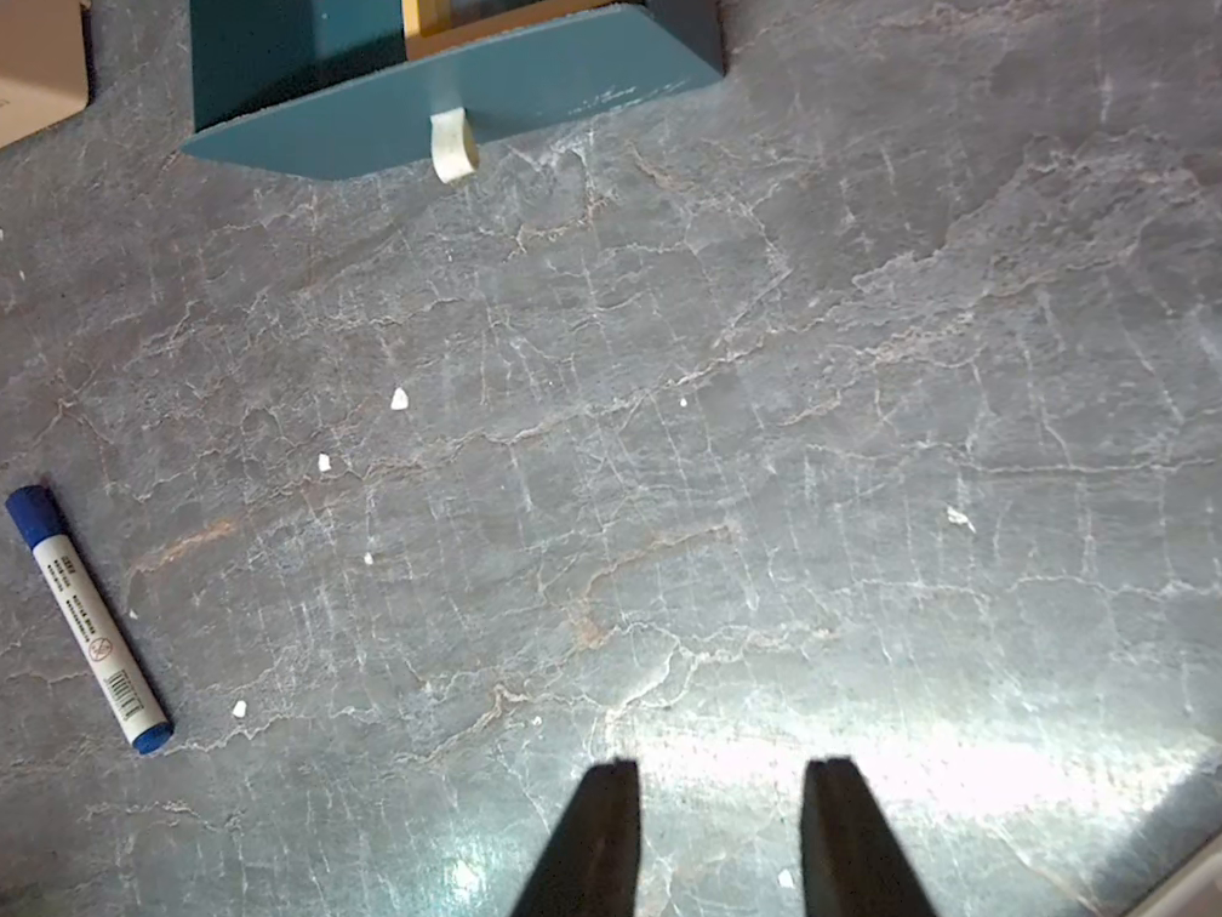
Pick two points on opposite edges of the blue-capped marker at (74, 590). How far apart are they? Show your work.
Actual size ≈ 14.5 cm
Opposite edges: (21, 487), (157, 747)
Apparent size = √((157 − 21)² + (747 − 487)²) = 293 px
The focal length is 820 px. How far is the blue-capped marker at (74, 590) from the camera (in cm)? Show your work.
Distance = focal length × actual size / apparent size = 820 × 14.5 / 293 = 40.6 cm
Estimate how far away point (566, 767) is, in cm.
29.7
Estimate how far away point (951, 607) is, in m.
0.246
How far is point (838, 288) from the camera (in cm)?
26.2
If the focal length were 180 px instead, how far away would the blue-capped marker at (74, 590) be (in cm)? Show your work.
Distance = focal length × actual size / apparent size = 180 × 14.5 / 293 = 8.9 cm
